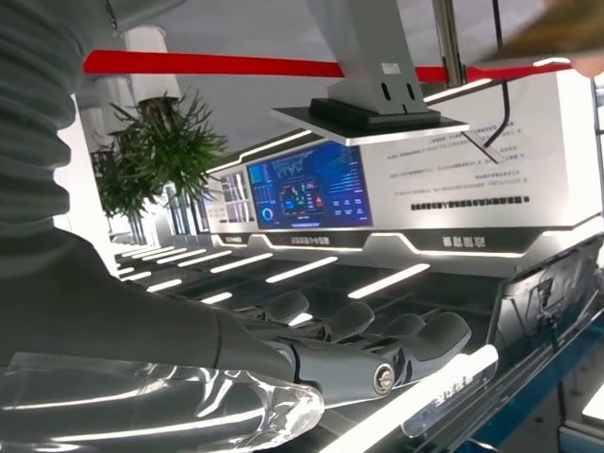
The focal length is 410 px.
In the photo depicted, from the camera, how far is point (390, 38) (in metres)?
1.067

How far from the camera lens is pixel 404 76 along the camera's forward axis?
42.09 inches

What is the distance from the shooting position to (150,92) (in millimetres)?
2617

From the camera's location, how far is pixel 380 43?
1.047 metres

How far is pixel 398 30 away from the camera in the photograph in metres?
1.089

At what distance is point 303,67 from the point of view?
1.012 meters
